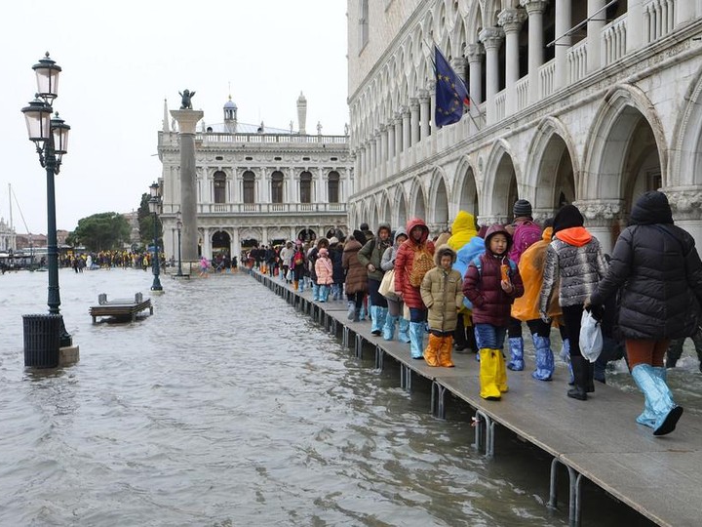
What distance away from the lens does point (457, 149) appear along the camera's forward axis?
22354 millimetres

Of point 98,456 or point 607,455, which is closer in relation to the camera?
point 607,455

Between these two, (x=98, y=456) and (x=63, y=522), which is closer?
(x=63, y=522)

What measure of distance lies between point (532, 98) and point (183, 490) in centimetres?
1309

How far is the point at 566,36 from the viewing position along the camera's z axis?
1506cm

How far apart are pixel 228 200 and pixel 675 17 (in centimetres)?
5722

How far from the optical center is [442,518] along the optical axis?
17.6 ft

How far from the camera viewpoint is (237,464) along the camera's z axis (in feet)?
21.8

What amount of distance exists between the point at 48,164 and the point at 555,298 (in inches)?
336

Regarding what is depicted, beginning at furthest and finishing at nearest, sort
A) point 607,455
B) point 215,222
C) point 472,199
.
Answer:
point 215,222
point 472,199
point 607,455

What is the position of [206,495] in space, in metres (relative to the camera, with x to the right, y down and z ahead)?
(-1.14, 1.82, 5.89)

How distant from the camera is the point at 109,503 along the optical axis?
5744 mm

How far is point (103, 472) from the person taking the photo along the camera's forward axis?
644 cm

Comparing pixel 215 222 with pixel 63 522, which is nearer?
pixel 63 522

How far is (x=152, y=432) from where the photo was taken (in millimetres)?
7719

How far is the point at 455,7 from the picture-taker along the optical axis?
22087 millimetres

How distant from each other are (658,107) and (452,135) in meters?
11.8

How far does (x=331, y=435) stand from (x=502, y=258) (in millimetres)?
2537

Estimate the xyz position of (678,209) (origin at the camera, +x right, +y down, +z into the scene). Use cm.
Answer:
(474, -78, 1090)

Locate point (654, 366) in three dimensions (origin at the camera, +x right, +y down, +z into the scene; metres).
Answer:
(2.41, 0.81, 5.96)

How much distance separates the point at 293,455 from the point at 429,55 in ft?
66.6

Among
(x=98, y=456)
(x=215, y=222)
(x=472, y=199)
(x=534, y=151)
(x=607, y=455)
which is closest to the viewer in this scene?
(x=607, y=455)

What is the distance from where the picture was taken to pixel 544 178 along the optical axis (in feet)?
54.8
